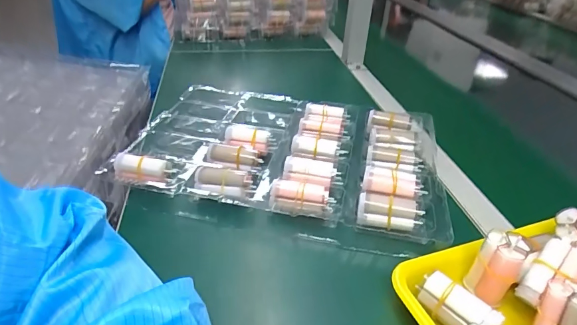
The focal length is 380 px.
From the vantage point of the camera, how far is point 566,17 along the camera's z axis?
1389mm

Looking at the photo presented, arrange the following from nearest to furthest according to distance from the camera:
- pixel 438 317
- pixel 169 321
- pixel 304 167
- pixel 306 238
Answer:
pixel 169 321 < pixel 438 317 < pixel 306 238 < pixel 304 167

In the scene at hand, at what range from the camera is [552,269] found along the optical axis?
1.072 ft

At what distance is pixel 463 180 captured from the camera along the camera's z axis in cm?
57.2

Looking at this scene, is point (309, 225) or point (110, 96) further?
point (110, 96)

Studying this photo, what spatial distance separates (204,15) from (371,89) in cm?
46.2

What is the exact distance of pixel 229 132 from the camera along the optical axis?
54.1 cm

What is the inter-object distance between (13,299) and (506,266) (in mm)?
366

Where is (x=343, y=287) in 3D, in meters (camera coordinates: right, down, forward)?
(0.052, 0.117, 0.356)

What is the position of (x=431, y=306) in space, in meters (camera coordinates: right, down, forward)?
(0.121, 0.122, 0.320)

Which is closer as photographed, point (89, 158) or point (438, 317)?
point (438, 317)

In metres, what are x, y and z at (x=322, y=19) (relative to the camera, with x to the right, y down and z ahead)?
(0.094, -0.392, 1.039)

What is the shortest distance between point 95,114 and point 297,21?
60.5cm

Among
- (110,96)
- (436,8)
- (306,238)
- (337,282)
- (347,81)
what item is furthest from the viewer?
(436,8)

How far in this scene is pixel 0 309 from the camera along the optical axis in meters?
0.234

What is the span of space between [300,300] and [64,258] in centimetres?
19.2

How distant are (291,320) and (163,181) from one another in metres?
0.232

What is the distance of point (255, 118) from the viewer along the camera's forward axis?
24.44 inches

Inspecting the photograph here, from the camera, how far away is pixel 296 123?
614 mm

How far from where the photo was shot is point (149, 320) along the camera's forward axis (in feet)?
0.777

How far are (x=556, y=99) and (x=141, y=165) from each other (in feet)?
6.751

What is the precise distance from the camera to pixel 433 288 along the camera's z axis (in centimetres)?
32.5

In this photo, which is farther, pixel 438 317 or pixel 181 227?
pixel 181 227
